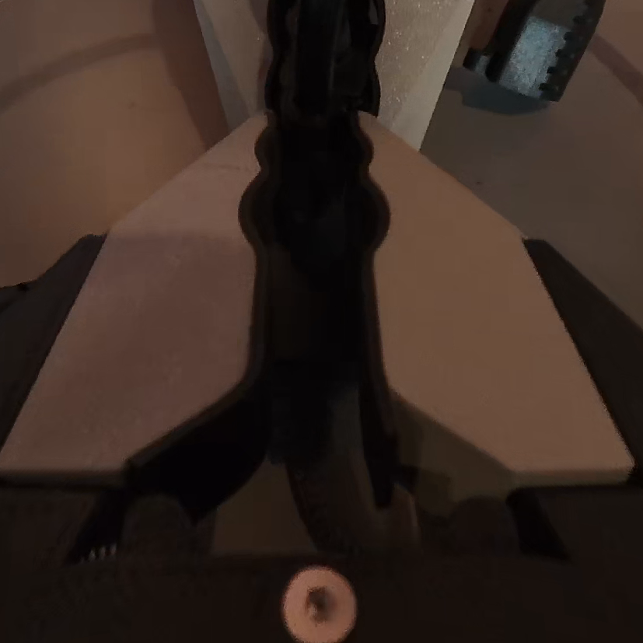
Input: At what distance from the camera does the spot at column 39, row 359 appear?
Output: about 78 millimetres
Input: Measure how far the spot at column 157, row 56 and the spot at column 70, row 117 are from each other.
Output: about 41 millimetres
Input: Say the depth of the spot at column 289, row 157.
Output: about 132 millimetres
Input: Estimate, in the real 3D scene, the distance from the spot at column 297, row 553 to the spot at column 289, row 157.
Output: about 102 millimetres
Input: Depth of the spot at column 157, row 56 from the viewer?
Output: about 229 millimetres
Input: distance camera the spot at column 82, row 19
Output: about 238 millimetres
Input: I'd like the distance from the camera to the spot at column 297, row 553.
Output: about 178 millimetres
